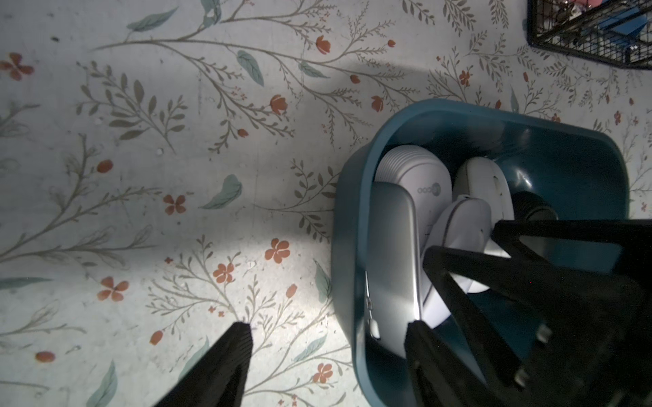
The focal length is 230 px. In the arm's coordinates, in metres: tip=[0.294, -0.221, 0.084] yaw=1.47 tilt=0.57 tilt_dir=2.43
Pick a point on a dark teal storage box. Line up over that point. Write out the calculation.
Dark teal storage box: at (562, 161)
Where the gripper would land: (290, 278)
Error right in the picture ≈ 0.233 m
Error up in the picture ≈ 0.083 m
Picture right, in the arm's axes = (cos(yaw), sin(yaw)) = (cos(1.47), sin(1.47)) = (0.101, 0.995)
Picture up, in the arm's axes = (-sin(yaw), cos(yaw)) = (-0.995, 0.101)
Move = error right * picture right + error up * picture up = 0.233 * (0.101, 0.995) + 0.083 * (-0.995, 0.101) = (-0.059, 0.240) m
Goal = tip + move = (0.294, -0.221) + (-0.059, 0.240) = (0.235, 0.019) m
Distance to move = sqrt((-0.059)^2 + 0.240^2) = 0.247 m
Lined up already (within 0.02 m)? 0.247 >= 0.02, so no
